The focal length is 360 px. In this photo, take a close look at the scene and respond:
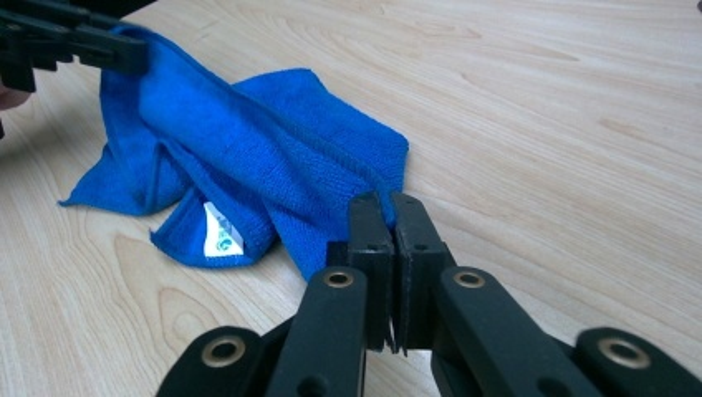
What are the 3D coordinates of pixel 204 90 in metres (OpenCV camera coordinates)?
(-0.085, -0.063, 0.210)

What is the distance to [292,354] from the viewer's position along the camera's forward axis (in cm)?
5.1

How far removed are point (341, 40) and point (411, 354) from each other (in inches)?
10.44

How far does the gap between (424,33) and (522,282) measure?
0.736ft

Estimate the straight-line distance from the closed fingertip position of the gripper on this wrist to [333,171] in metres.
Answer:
0.031

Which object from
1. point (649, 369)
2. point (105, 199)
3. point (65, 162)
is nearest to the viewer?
point (649, 369)

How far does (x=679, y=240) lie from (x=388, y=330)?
148mm

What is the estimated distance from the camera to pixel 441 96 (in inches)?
9.46

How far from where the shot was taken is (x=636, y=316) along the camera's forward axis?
13.6 centimetres

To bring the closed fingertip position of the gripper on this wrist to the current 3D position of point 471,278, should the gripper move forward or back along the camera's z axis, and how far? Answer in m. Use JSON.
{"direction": "back", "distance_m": 0.042}

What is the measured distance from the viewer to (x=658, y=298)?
0.455 ft

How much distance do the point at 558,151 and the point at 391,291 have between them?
0.529 ft

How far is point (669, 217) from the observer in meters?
0.159

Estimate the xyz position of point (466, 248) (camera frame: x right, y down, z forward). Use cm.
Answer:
(5.4, 2.4, 16.7)

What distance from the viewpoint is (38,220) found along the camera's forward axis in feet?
0.767

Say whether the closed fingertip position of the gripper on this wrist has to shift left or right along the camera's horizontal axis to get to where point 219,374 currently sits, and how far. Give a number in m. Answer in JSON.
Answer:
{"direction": "left", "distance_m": 0.027}

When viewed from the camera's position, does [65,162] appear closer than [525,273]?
No

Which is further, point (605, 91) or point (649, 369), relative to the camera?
point (605, 91)

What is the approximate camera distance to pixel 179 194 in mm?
219

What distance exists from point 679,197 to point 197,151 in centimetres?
23.9

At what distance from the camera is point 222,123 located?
19.5 cm

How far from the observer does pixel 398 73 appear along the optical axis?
0.875ft

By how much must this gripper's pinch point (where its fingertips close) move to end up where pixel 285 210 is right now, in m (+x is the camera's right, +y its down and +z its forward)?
(-0.039, -0.001, 0.053)

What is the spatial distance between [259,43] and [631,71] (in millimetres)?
294

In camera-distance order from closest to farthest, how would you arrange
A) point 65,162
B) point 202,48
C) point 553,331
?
point 553,331 < point 65,162 < point 202,48

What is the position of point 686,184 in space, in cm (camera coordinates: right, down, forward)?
(15.7, -0.6, 16.7)
